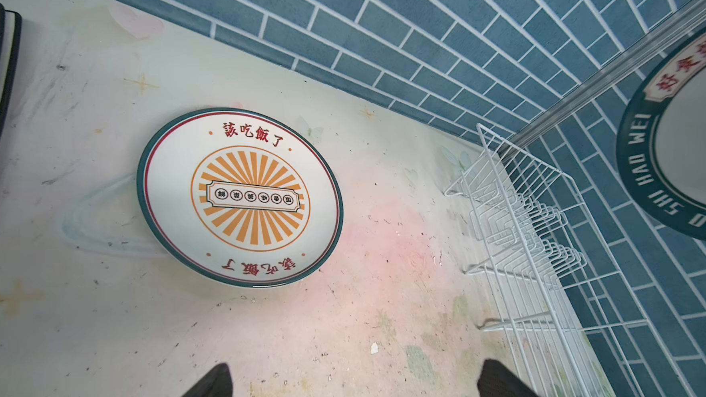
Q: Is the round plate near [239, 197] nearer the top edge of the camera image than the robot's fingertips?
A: Yes.
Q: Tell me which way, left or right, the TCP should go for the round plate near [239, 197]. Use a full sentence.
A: The lateral correction needed for the round plate near [239, 197] is to the left.
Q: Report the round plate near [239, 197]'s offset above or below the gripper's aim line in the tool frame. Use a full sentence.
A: The up/down move of the end effector in its own frame that lines it up with the round plate near [239, 197] is 2.4 centimetres down.
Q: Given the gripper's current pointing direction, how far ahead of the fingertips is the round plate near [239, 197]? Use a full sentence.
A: Depth-wise, along the approach, the round plate near [239, 197] lies in front of the fingers by 21.0 centimetres.
